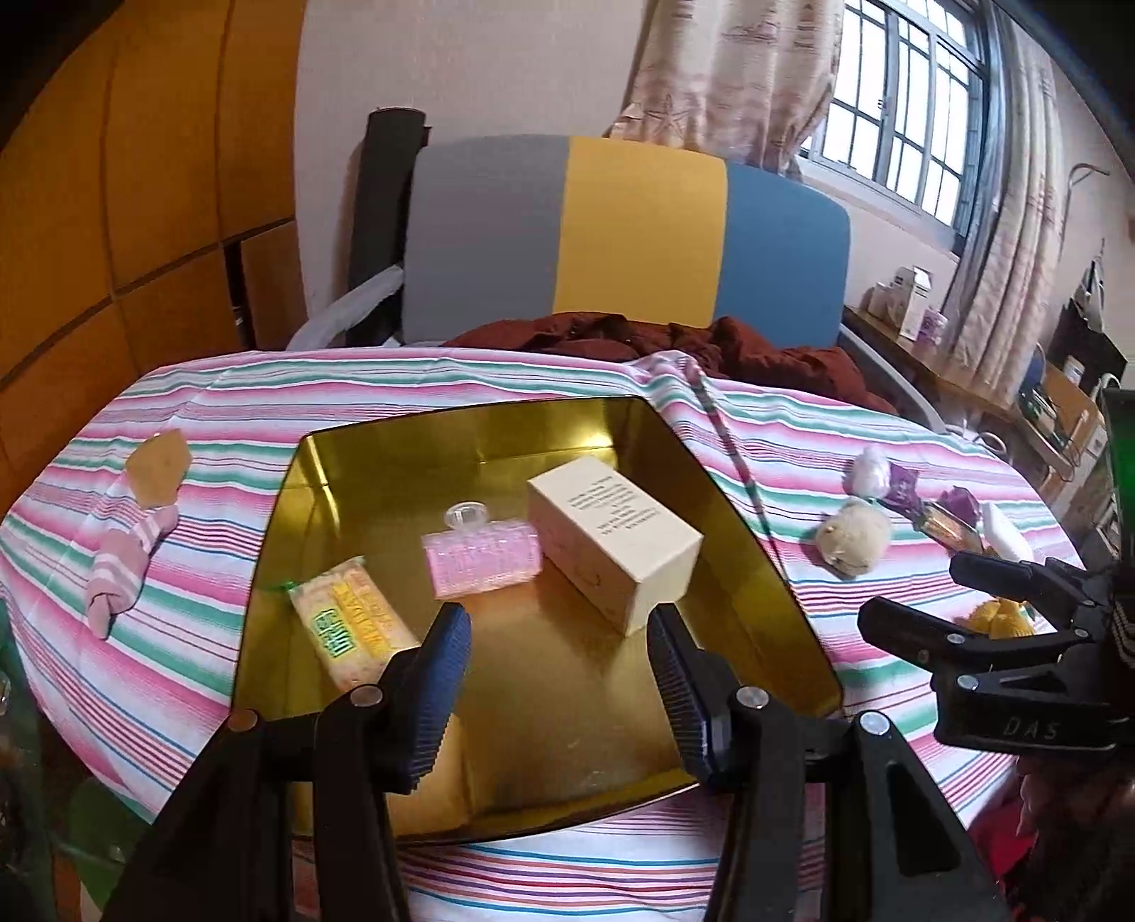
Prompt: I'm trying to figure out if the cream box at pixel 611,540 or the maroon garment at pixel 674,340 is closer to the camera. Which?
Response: In the depth comparison of the cream box at pixel 611,540 and the maroon garment at pixel 674,340, the closer one is the cream box.

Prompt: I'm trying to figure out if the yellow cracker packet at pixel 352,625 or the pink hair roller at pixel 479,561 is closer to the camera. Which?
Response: In the depth comparison of the yellow cracker packet at pixel 352,625 and the pink hair roller at pixel 479,561, the closer one is the yellow cracker packet.

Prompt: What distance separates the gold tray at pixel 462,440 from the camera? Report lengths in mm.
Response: Relative to the camera, the gold tray at pixel 462,440 sits at a depth of 332 millimeters.

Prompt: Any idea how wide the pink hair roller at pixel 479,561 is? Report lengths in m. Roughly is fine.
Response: The physical width of the pink hair roller at pixel 479,561 comes out to 0.06 meters.

